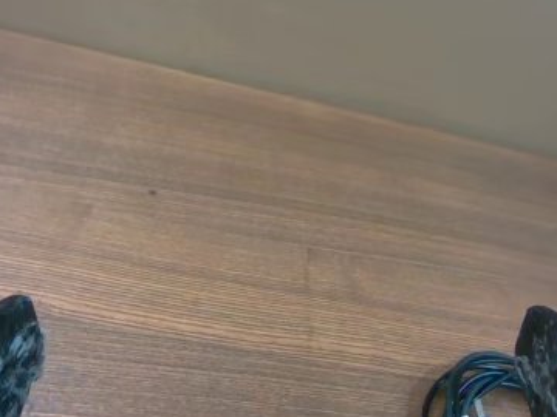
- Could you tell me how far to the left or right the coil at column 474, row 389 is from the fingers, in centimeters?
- Close to 11.3 centimeters right.
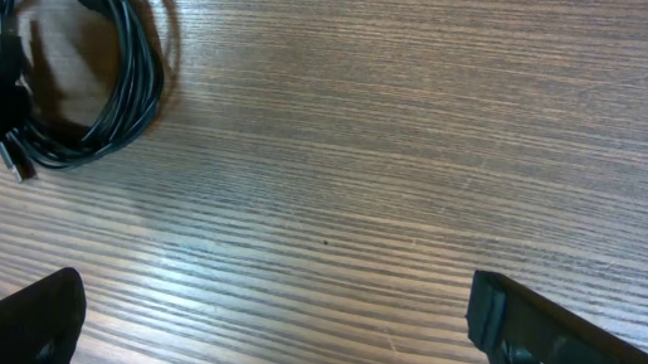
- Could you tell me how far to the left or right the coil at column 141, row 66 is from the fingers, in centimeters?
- Close to 8.1 centimeters left.
